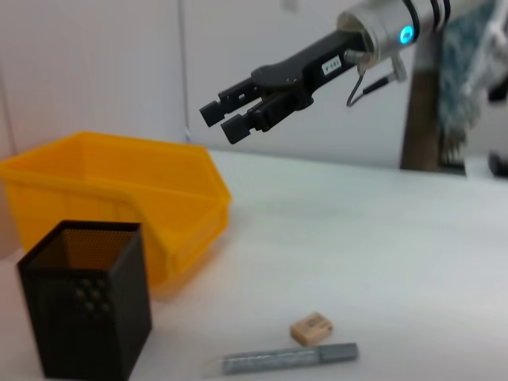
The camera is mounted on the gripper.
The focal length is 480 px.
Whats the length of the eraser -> 4cm
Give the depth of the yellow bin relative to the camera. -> 59cm
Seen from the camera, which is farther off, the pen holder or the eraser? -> the eraser
